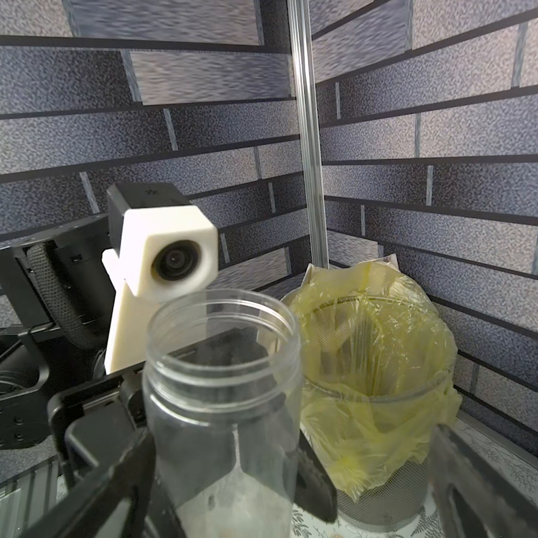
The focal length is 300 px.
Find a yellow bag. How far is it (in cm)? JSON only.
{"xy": [378, 340], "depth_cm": 54.3}
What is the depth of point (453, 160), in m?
0.526
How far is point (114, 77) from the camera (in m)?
0.525
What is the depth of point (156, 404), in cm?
9.6
